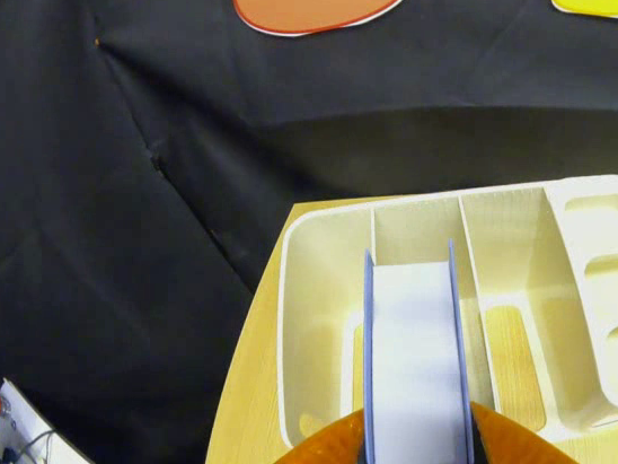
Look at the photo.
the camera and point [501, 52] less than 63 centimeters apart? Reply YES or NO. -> YES
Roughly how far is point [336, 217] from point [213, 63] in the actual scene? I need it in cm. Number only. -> 37.3
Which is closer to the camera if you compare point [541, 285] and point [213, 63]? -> point [541, 285]
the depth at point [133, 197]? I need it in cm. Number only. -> 62.5
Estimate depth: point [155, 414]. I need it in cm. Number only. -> 73.7
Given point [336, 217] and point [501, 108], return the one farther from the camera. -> point [501, 108]
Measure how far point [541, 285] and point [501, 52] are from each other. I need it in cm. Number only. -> 34.9
